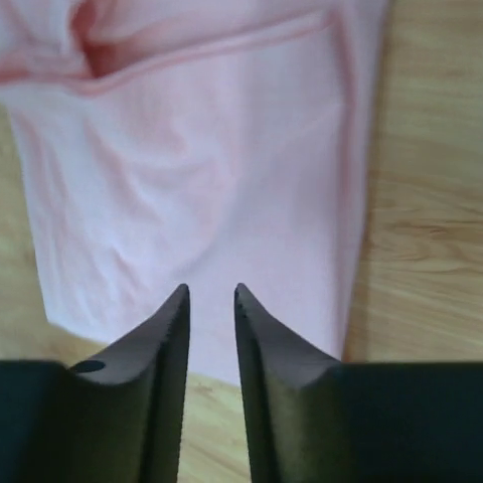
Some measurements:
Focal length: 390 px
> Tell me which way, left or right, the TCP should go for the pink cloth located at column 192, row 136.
Going by the photo, left.
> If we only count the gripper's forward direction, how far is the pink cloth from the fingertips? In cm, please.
10.9 cm more.
